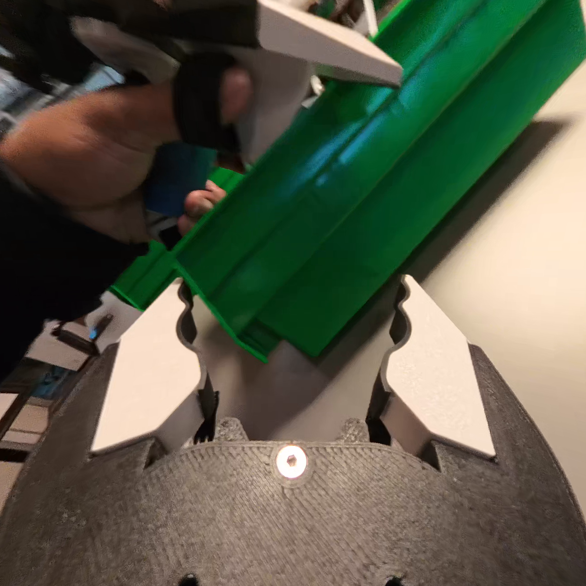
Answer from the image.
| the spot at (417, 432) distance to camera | 0.062 meters |
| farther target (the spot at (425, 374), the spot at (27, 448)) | The spot at (27, 448) |
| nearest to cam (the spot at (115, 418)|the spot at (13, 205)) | The spot at (115, 418) |
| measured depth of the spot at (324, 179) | 0.127 meters |
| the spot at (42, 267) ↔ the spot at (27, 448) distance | 3.458 meters |
